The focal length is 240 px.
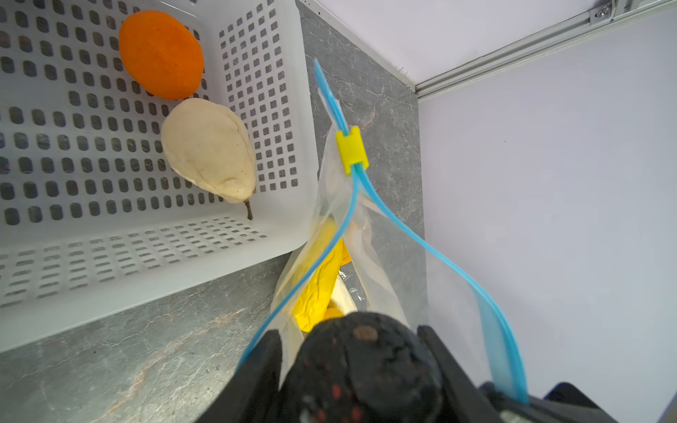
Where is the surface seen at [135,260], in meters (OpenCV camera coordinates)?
(-0.133, 0.031, 0.153)

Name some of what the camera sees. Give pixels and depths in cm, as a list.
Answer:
- black fruit (362, 378): 5.8 cm

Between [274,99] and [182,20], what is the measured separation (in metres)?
0.123

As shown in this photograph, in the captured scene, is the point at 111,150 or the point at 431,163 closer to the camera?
the point at 111,150

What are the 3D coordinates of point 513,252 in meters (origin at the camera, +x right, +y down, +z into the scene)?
(0.408, 0.099, 0.567)

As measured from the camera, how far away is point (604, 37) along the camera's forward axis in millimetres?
467

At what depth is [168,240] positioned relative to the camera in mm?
186

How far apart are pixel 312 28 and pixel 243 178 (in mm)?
294

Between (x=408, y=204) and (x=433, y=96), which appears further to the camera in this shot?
(x=433, y=96)

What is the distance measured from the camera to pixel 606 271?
0.473m

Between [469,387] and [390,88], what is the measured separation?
57.4 centimetres

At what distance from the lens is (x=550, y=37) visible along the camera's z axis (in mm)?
507

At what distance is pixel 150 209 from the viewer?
0.212m

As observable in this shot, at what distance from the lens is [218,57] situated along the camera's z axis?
0.830 ft

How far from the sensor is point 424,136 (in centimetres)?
69.5

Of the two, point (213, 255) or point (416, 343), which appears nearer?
point (416, 343)

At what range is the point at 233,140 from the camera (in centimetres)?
20.2

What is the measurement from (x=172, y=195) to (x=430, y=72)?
25.96 inches
